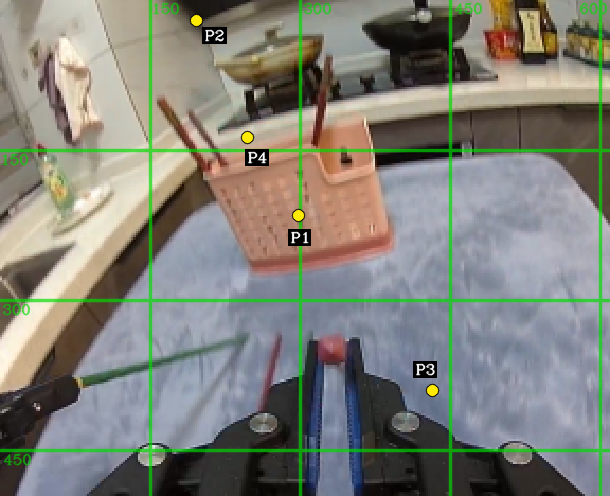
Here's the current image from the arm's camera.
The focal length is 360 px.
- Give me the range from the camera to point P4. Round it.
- 85 cm.
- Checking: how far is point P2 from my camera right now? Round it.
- 116 cm.
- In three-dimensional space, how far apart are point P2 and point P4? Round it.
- 75 cm.
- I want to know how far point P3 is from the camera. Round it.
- 25 cm.
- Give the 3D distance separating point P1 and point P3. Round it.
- 23 cm.
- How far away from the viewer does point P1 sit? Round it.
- 40 cm.
